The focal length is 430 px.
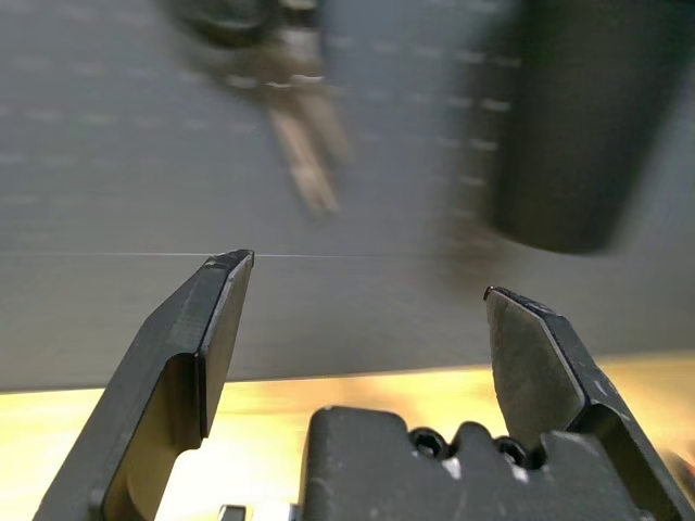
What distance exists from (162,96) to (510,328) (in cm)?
19.4

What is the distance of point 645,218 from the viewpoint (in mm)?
344

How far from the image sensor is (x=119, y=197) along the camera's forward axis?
0.764ft

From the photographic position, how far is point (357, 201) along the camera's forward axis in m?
0.27

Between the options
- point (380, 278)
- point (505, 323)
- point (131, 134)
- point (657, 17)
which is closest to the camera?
point (505, 323)

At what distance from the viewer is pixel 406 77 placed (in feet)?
0.77

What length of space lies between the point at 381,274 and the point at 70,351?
0.701ft

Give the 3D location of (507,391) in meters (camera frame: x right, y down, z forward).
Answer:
(0.041, 0.032, 0.107)

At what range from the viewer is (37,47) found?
7.42 inches

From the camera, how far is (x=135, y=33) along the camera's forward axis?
193 millimetres

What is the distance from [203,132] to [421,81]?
123 mm

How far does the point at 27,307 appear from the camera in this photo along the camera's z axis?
0.26 meters

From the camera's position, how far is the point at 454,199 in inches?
11.32

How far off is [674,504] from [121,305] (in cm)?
28.1

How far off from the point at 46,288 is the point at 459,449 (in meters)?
0.27

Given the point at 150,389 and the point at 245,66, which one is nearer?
the point at 150,389

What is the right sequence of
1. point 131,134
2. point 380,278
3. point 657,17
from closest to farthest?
point 657,17
point 131,134
point 380,278

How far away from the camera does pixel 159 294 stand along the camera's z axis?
272 millimetres

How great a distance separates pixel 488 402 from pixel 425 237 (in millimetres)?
147

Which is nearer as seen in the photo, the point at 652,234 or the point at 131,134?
the point at 131,134

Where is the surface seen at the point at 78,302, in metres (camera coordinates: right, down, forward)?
(-0.162, 0.023, 0.261)

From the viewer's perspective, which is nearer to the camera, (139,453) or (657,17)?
(139,453)

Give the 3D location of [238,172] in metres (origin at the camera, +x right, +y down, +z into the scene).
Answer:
(-0.059, -0.052, 0.241)
